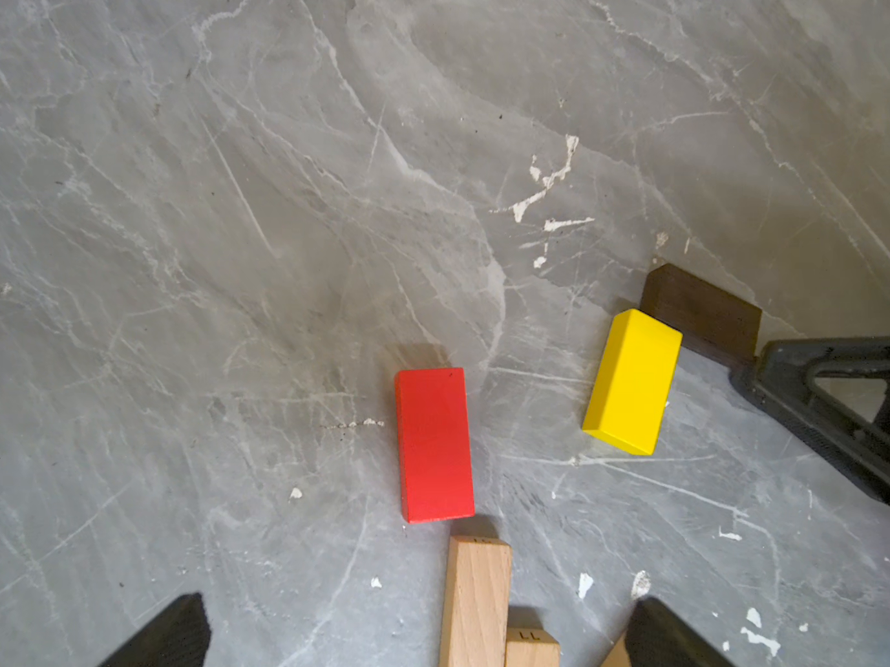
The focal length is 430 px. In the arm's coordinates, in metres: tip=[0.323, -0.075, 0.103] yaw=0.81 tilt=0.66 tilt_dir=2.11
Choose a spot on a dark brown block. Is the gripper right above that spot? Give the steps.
Dark brown block: pixel (713, 318)
Going straight down, the gripper lands at: (365, 536)
Offset right in the image ≈ 0.175 m
Offset up in the image ≈ 0.095 m
Image right, in the arm's axes = (cos(yaw), sin(yaw)) = (cos(0.81), sin(0.81)) = (0.689, 0.724)
Image up, in the arm's axes = (-sin(yaw), cos(yaw)) = (-0.724, 0.689)
Move = offset right · image right + offset up · image up = 0.175 · (0.689, 0.724) + 0.095 · (-0.724, 0.689) = (0.052, 0.192) m
Target = tip + move = (0.323, -0.075) + (0.052, 0.192) = (0.375, 0.117) m
Distance to move = √(0.052² + 0.192²) = 0.199 m
Lined up (within 0.02 m)? 0.199 ≥ 0.02, so no
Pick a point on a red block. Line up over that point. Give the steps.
Red block: pixel (434, 432)
Going straight down, the gripper lands at: (365, 536)
Offset right in the image ≈ 0.028 m
Offset up in the image ≈ 0.042 m
Image right, in the arm's axes = (cos(yaw), sin(yaw)) = (cos(0.81), sin(0.81)) = (0.689, 0.724)
Image up, in the arm's axes = (-sin(yaw), cos(yaw)) = (-0.724, 0.689)
Move = offset right · image right + offset up · image up = 0.028 · (0.689, 0.724) + 0.042 · (-0.724, 0.689) = (-0.011, 0.049) m
Target = tip + move = (0.323, -0.075) + (-0.011, 0.049) = (0.312, -0.026) m
Distance to move = √((-0.011)² + 0.049²) = 0.050 m
Lined up already (within 0.02 m)? 0.050 ≥ 0.02, so no
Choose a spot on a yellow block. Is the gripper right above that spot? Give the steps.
Yellow block: pixel (623, 421)
Going straight down, the gripper lands at: (365, 536)
Offset right in the image ≈ 0.119 m
Offset up in the image ≈ 0.045 m
Image right, in the arm's axes = (cos(yaw), sin(yaw)) = (cos(0.81), sin(0.81)) = (0.689, 0.724)
Image up, in the arm's axes = (-sin(yaw), cos(yaw)) = (-0.724, 0.689)
Move = offset right · image right + offset up · image up = 0.119 · (0.689, 0.724) + 0.045 · (-0.724, 0.689) = (0.049, 0.117) m
Target = tip + move = (0.323, -0.075) + (0.049, 0.117) = (0.372, 0.042) m
Distance to move = √(0.049² + 0.117²) = 0.127 m
Lined up (within 0.02 m)? 0.127 ≥ 0.02, so no
